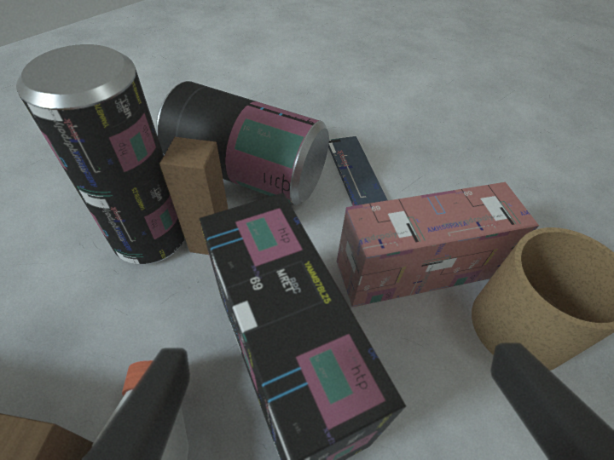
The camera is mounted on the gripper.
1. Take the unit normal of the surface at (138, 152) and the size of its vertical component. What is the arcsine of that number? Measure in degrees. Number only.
0
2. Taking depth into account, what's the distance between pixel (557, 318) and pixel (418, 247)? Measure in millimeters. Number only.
75
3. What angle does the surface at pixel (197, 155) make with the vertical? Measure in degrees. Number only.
90
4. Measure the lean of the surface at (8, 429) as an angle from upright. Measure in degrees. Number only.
90
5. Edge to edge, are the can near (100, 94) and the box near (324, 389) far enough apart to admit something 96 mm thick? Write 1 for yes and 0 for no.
0
